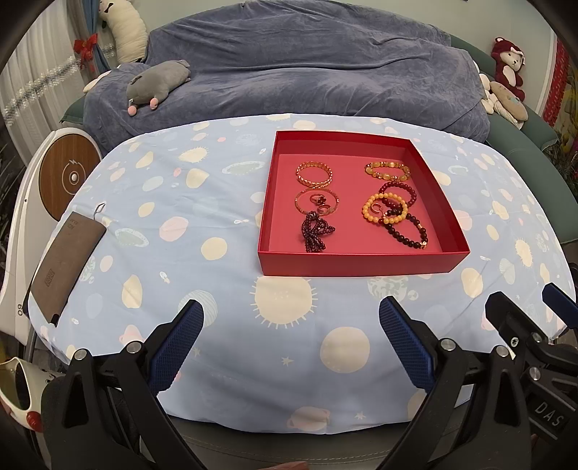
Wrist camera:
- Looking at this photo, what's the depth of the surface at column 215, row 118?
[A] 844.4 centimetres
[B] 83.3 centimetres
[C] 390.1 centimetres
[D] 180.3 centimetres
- B
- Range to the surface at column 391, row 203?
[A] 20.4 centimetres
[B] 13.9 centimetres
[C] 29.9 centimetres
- C
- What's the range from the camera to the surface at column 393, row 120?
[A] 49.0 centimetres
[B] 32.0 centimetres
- A
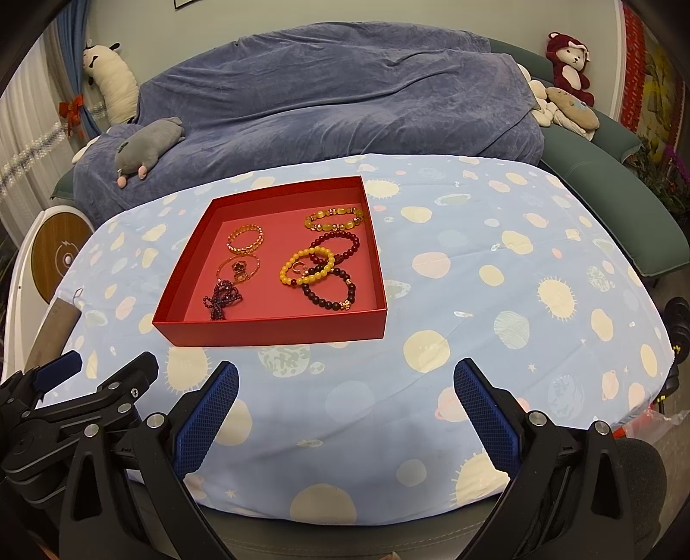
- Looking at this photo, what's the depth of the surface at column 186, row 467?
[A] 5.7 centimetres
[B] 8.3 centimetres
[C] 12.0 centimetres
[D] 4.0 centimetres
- A
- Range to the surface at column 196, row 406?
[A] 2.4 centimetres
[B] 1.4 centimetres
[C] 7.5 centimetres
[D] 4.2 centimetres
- C
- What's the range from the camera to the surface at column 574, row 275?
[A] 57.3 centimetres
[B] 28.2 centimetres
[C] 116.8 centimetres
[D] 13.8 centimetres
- B
